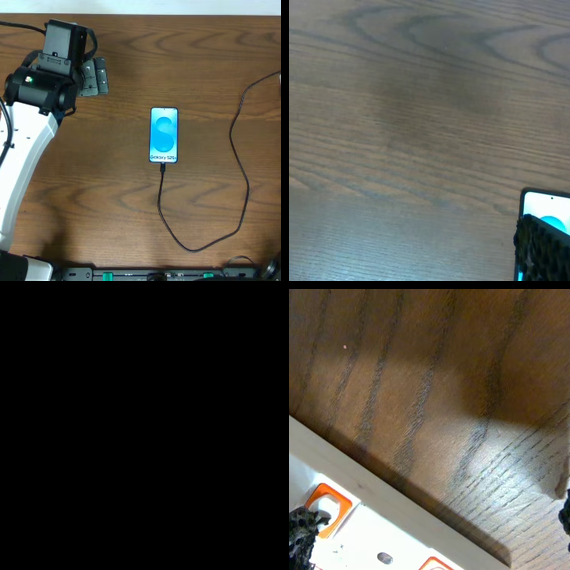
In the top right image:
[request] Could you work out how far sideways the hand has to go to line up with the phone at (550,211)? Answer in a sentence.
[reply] It comes to 19.3 centimeters right.
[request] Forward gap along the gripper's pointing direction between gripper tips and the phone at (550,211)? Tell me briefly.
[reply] 17.9 centimeters in the pointing direction.
